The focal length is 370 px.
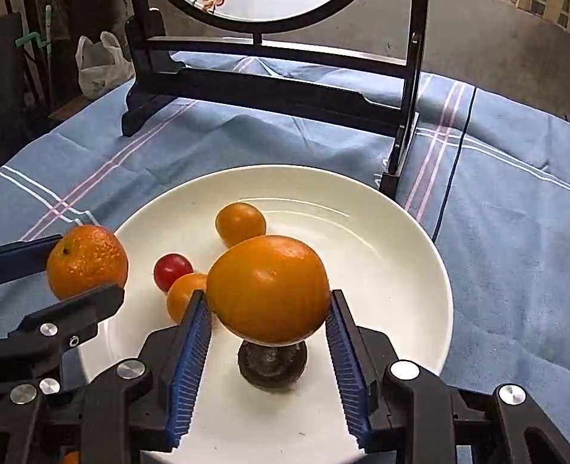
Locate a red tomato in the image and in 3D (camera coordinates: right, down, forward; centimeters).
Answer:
(174, 271), at (-7.8, 2.9, 25.3)

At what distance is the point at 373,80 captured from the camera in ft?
1.636

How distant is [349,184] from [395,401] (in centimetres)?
25.1

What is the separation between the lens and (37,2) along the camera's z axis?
3.921ft

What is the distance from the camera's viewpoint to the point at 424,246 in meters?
0.255

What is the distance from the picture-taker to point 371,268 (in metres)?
0.274

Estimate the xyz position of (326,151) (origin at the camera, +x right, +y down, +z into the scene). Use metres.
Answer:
(0.046, -0.088, 0.400)

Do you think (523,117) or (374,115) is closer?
(374,115)

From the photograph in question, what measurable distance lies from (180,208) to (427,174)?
0.250m

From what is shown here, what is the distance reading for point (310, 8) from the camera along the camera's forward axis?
12.38 inches

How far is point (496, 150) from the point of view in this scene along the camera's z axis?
0.387m

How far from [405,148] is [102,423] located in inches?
13.67

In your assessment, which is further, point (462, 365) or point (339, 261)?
point (339, 261)

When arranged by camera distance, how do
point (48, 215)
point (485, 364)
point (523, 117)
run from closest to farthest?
point (485, 364), point (48, 215), point (523, 117)

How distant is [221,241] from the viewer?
11.85 inches

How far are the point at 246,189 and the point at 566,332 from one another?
0.305 meters

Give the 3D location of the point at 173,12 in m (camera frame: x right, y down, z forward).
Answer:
(-0.408, -0.802, 1.140)

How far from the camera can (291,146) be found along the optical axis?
40.7 cm
